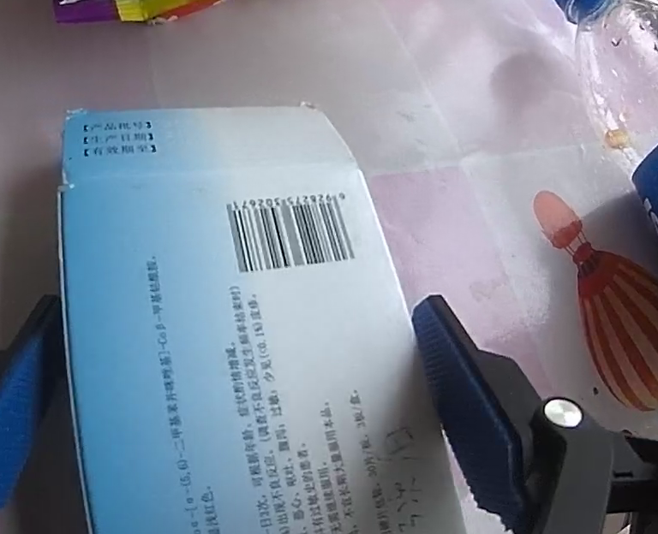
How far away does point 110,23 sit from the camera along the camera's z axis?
16.0 centimetres

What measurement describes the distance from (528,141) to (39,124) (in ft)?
0.58

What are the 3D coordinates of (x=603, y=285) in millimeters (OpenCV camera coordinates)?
(102, 11, 176)

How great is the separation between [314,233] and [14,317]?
77 millimetres

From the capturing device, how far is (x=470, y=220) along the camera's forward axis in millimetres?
169

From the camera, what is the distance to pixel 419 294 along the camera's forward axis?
0.15 m

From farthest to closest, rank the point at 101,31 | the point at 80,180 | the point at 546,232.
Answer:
1. the point at 546,232
2. the point at 101,31
3. the point at 80,180

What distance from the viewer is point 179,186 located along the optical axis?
0.359ft

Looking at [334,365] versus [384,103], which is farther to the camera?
[384,103]

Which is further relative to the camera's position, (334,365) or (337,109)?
(337,109)

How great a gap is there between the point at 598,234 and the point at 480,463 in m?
0.13

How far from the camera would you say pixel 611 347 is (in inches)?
6.55

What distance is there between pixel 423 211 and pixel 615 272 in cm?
8.4

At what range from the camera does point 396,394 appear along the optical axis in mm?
105

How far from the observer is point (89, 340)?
9.0cm

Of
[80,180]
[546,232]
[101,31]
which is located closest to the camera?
[80,180]

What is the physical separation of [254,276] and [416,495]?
55 mm

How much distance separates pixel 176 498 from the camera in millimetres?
84

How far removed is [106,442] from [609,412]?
0.504 ft

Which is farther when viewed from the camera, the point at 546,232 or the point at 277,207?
the point at 546,232

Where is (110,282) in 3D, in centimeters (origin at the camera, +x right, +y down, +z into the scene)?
(-4.2, 0.4, 9.6)

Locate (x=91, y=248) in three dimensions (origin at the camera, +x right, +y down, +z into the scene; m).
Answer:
(-0.047, -0.003, 0.097)

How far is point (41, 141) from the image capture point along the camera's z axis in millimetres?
135
